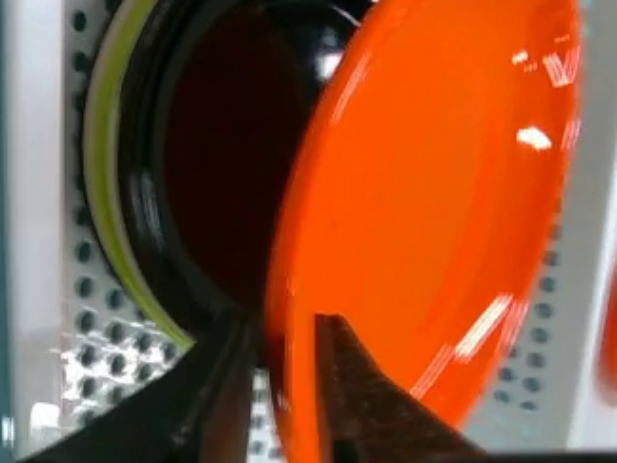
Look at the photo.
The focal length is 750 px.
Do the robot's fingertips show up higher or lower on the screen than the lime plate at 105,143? lower
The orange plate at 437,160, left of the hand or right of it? right
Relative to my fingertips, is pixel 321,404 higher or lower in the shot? lower
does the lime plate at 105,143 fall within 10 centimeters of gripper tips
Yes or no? yes
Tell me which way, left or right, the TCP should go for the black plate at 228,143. left
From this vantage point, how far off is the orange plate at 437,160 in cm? 20.3 centimeters
